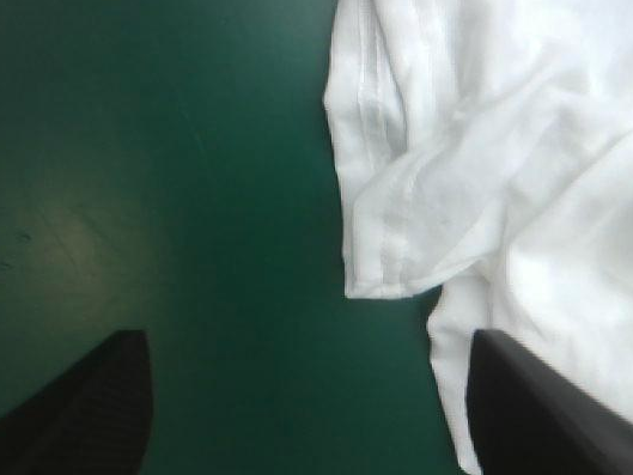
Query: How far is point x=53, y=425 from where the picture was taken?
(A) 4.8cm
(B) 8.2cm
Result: (B) 8.2cm
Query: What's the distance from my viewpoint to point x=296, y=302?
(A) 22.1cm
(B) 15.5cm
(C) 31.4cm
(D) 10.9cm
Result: (A) 22.1cm
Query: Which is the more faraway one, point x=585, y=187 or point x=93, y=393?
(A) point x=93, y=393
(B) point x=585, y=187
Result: (B) point x=585, y=187
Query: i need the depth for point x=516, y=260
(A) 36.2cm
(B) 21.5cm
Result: (B) 21.5cm
